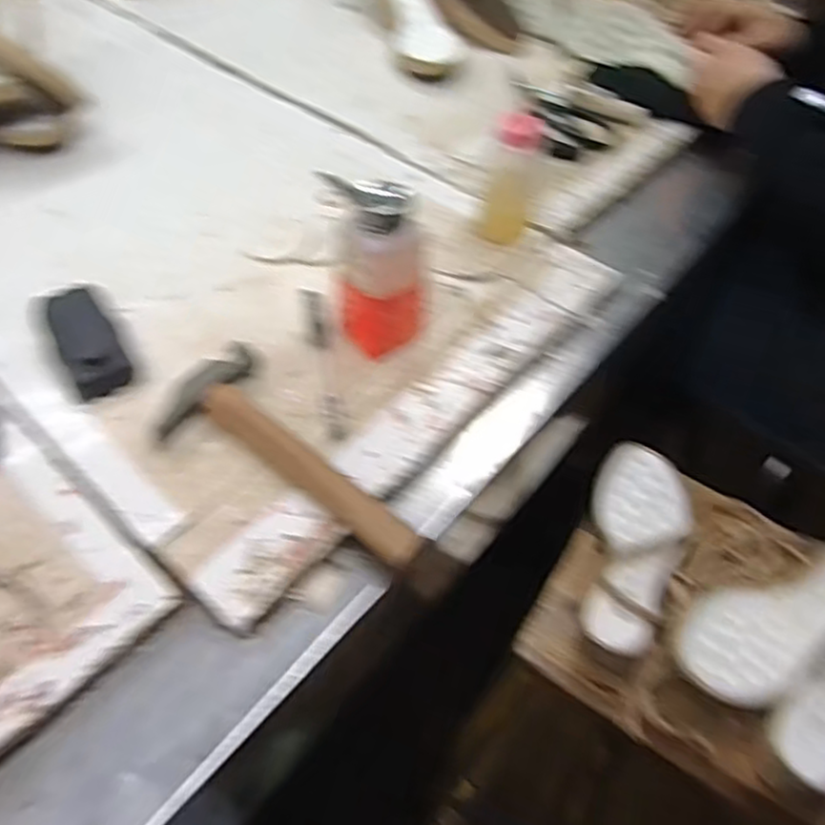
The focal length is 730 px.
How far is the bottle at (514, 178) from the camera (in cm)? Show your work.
Opposite edges: (528, 112), (497, 244)
True span ≈ 11.9 cm
Apparent span = √((528 − 497)² + (244 − 112)²) = 136 px
Distance from the camera = focal length × true span / apparent span = 730 × 11.9 / 136 = 63.9 cm
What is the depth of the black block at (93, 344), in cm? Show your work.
Opposite edges: (58, 291), (114, 393)
True span ≈ 8.8 cm
Apparent span = √((114 − 58)² + (393 − 291)²) = 116 px
Distance from the camera = focal length × true span / apparent span = 730 × 8.8 / 116 = 55.4 cm
